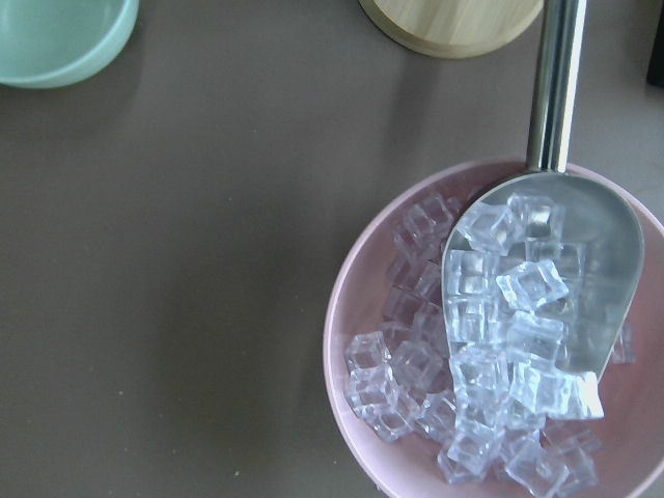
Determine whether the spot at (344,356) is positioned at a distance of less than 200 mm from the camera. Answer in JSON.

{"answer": false}

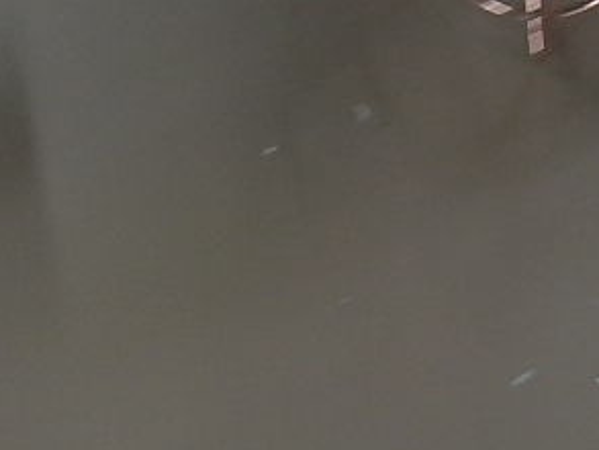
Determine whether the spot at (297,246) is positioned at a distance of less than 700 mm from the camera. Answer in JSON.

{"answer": true}

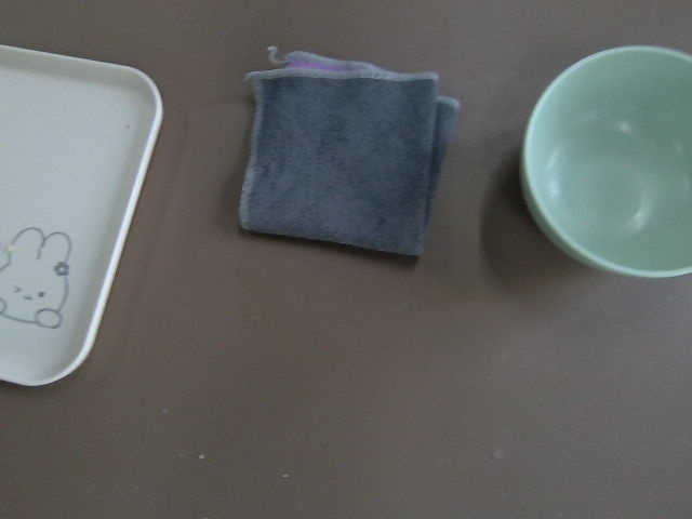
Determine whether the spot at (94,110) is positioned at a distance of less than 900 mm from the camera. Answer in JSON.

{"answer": true}

